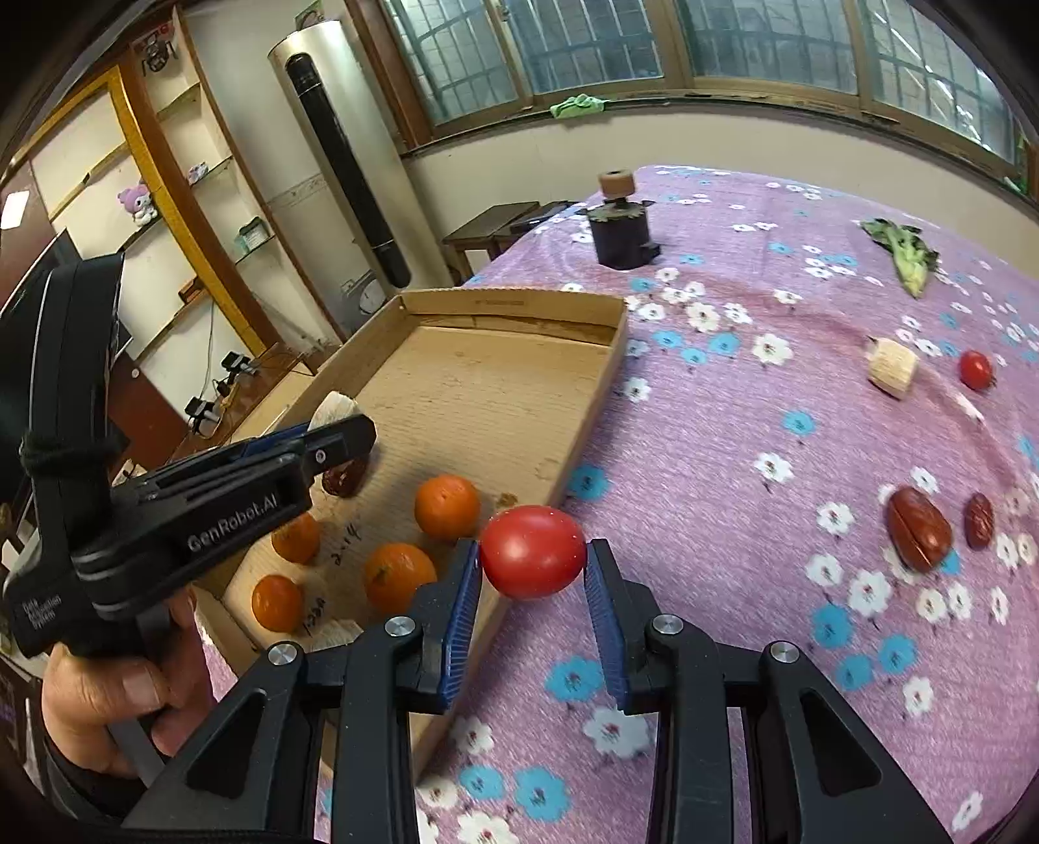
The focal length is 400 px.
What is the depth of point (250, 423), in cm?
136.3
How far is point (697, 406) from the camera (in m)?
0.22
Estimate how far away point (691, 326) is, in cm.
26.4
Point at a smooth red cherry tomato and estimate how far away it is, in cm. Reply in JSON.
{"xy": [532, 549], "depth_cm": 11.0}
